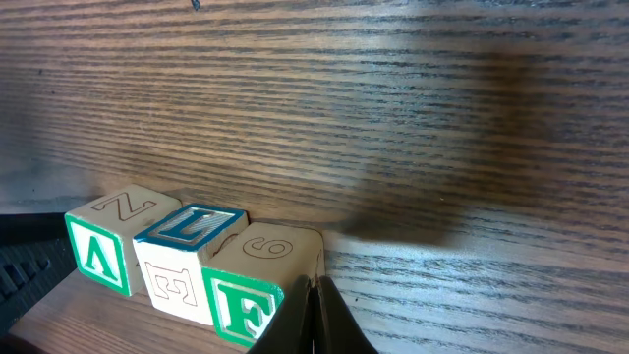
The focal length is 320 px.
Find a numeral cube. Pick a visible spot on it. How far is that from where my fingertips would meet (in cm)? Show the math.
Where the fingertips would meet: pixel (311, 292), depth ≈ 9.5 cm
Numeral cube: pixel (273, 254), depth ≈ 10.2 cm
Ahead = object depth − fingertip depth = 10.2 − 9.5 = 0.7 cm
Right of the fingertips ≈ -1.2 cm
Down from the fingertips ≈ -1.0 cm
Straight-line distance = √(ahead² + right² + down²) = √(0.7² + (-1.2)² + (-1.0)²) = 1.7 cm
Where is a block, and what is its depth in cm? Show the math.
Pixel: (103, 222)
Edge pixels: (90, 279), (135, 184)
Apparent size = √((135 − 90)² + (279 − 184)²) = 105 px
Actual size ≈ 4.1 cm
Depth = focal length × actual size / apparent size = 320 × 4.1 / 105 = 12.5 cm
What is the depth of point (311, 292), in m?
0.08
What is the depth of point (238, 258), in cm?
10.1
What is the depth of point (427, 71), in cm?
8.3
